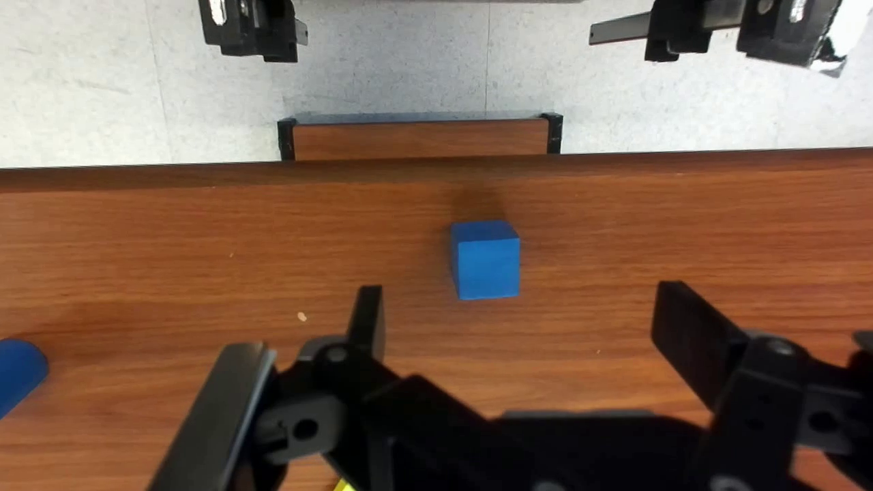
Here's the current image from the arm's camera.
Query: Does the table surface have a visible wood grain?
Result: Yes, the table surface has a visible wood grain.
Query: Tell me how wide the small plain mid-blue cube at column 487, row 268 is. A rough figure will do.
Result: approx. 3 centimeters
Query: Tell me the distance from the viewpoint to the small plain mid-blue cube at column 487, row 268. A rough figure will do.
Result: approx. 22 centimeters
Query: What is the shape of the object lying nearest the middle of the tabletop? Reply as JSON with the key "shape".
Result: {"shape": "cube"}
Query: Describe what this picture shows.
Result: A black gripper is held over a brown wood-grain table with a blue cube on it and part of a rounded blue object at the left edge, with a pale floor beyond the table.
